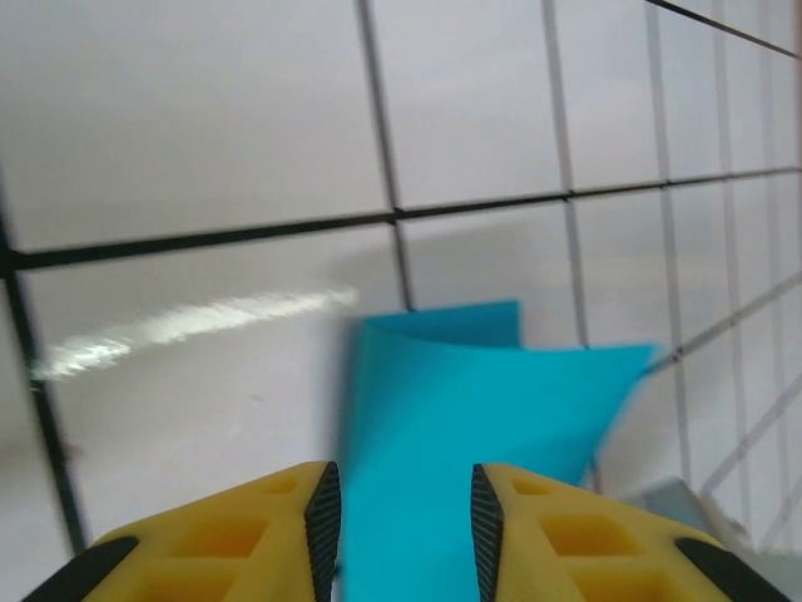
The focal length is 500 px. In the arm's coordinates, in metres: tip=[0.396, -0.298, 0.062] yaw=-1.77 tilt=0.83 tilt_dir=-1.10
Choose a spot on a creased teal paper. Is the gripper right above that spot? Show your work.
Creased teal paper: at (449, 394)
Where the gripper would land: (279, 433)
Error right in the image ≈ 0.043 m
Error up in the image ≈ 0.008 m
Image right, in the arm's axes = (cos(yaw), sin(yaw)) = (cos(-1.77), sin(-1.77)) = (-0.198, -0.980)
Image up, in the arm's axes = (-sin(yaw), cos(yaw)) = (0.980, -0.198)
Move = error right × image right + error up × image up = 0.043 × (-0.198, -0.980) + 0.008 × (0.980, -0.198) = (-0.001, -0.044) m
New position = tip + move = (0.396, -0.298) + (-0.001, -0.044) = (0.395, -0.342) m
Length of the move = √((-0.001)² + (-0.044)²) = 0.044 m
Lined up (within 0.02 m)? 0.044 ≥ 0.02, so no
